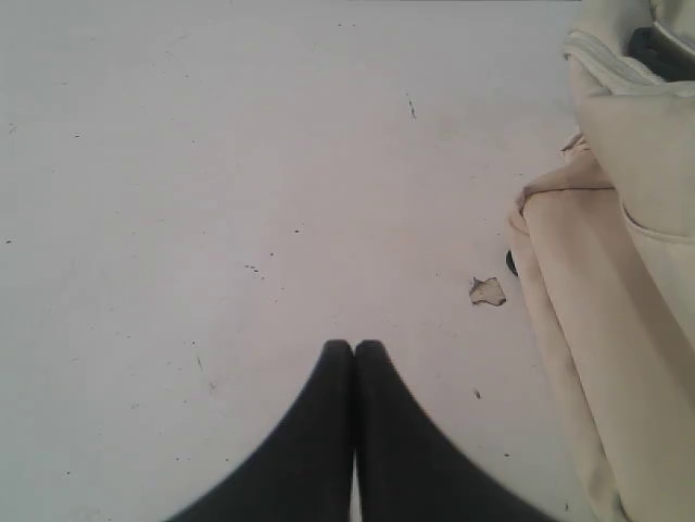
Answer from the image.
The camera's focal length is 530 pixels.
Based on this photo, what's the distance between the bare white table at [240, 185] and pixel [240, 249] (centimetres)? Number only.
6.0
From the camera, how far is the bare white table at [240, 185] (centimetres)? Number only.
33.8
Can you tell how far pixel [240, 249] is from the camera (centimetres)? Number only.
29.4
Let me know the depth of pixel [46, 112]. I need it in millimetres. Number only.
389
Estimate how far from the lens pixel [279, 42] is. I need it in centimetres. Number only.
48.8
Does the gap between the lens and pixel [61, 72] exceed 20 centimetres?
yep
